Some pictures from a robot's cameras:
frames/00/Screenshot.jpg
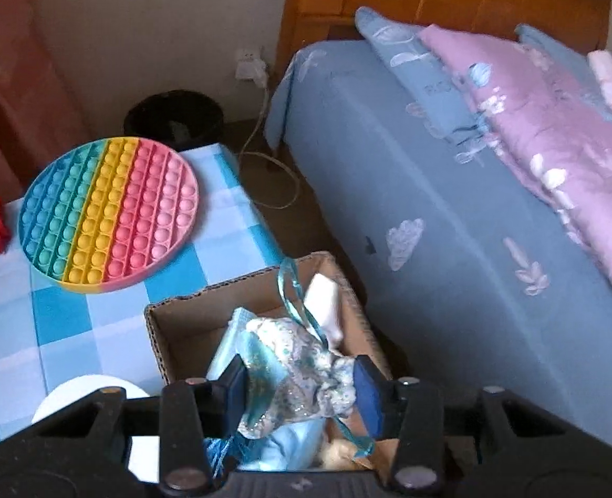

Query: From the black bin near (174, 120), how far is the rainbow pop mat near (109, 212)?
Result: Roughly 75 cm.
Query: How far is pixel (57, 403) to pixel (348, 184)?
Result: Estimated: 74 cm.
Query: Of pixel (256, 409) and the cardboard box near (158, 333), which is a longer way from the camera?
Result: The cardboard box near (158, 333) is further away.
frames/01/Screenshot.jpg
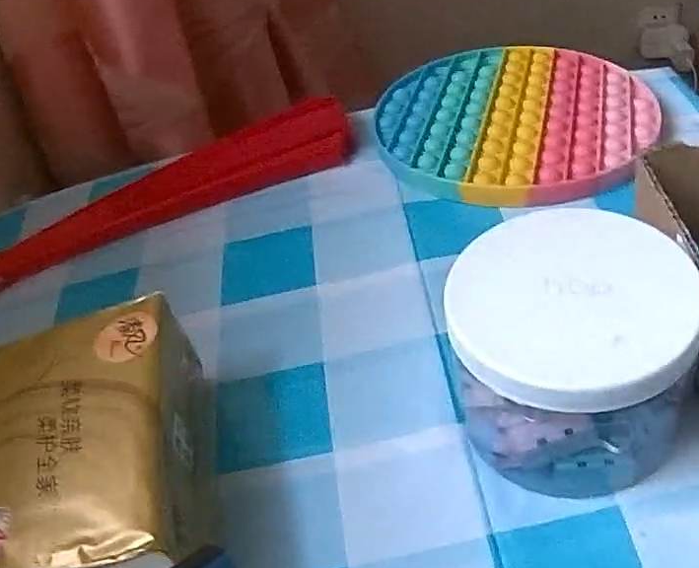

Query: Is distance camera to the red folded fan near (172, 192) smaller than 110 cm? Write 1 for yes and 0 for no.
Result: 1
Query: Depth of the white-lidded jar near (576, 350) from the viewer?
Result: Depth: 24 cm.
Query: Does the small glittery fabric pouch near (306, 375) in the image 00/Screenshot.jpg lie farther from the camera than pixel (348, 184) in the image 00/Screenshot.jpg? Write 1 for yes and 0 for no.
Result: 0
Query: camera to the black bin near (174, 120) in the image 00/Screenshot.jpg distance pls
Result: 101 cm from the camera.
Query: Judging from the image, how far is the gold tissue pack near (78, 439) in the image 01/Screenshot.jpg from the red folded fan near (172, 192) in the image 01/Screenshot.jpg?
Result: About 24 cm.
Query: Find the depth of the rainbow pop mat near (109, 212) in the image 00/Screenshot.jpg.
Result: It's about 35 cm away.
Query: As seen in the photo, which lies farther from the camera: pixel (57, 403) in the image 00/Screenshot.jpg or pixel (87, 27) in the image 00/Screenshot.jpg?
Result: Pixel (87, 27) in the image 00/Screenshot.jpg, it's more distant.
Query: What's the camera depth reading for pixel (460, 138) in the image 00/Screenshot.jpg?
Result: 76 cm, roughly.
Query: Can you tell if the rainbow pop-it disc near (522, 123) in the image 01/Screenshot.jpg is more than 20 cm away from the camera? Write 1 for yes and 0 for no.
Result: 1
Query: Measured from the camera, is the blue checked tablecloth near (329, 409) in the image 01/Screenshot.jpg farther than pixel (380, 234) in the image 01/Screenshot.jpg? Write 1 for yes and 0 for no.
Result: 0
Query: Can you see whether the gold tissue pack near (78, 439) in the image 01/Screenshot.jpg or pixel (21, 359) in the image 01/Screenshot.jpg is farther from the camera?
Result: Pixel (21, 359) in the image 01/Screenshot.jpg is further.
